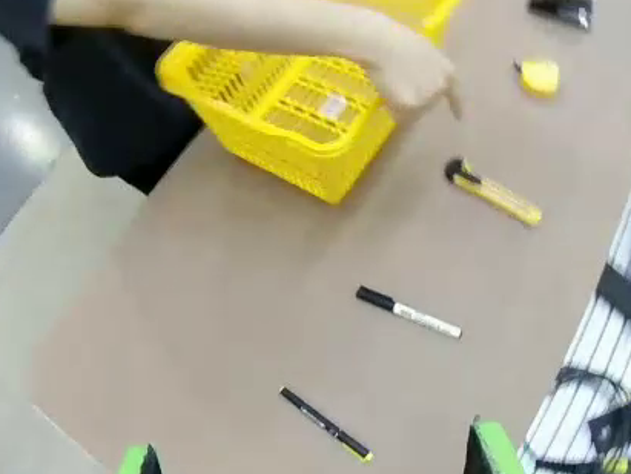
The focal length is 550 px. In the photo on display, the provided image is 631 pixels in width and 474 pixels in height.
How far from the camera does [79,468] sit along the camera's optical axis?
4.852 feet

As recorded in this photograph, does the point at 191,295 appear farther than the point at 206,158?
No

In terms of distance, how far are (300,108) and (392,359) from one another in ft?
1.28

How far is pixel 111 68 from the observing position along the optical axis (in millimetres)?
709

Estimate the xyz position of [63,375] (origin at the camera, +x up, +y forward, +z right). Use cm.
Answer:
(-18.1, 67.3, -33.8)

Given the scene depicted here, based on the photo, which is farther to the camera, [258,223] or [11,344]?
[11,344]

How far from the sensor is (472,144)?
0.76 m

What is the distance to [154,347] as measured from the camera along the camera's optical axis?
678mm

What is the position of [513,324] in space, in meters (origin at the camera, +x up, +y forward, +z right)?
(-0.104, 0.650, 0.246)

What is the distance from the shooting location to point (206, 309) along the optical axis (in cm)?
69.3

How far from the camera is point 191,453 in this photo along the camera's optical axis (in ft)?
2.03

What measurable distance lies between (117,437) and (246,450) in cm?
17.0

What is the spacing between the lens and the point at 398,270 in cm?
69.2

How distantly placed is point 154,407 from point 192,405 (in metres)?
0.05

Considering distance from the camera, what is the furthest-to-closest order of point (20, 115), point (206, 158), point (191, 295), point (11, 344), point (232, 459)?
1. point (20, 115)
2. point (11, 344)
3. point (206, 158)
4. point (191, 295)
5. point (232, 459)

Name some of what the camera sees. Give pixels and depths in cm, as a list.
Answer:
- pen (326, 425): 61.6 cm

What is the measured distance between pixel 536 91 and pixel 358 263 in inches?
15.53

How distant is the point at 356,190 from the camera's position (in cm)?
74.6
